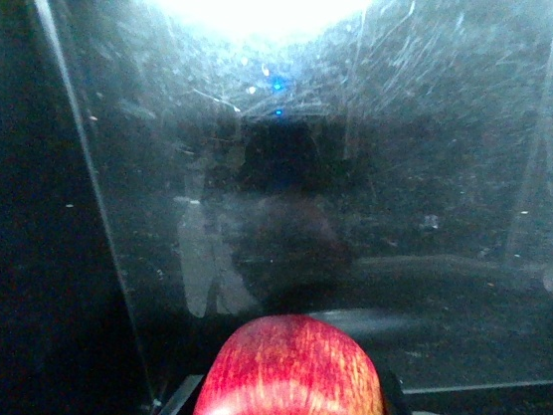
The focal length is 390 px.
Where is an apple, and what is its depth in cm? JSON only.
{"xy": [290, 405], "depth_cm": 11.6}
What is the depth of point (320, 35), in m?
0.145
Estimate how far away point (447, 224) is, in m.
0.184
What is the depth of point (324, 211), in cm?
17.6
